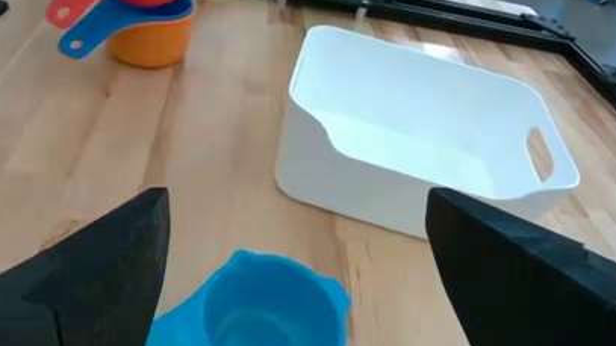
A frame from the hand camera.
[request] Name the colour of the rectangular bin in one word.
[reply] White
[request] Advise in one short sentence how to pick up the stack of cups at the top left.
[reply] Grip the stack gently around the bottom cup and keep it upright so the nested cups don't slide out.
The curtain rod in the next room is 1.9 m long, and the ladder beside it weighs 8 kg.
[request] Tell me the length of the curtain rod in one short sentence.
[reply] The curtain rod is 1.9 m long.
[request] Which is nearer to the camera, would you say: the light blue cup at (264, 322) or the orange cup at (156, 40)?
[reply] the light blue cup
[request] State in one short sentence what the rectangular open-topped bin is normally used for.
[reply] It is normally used for storing and carrying small items.
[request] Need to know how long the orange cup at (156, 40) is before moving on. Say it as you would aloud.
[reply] seven centimetres
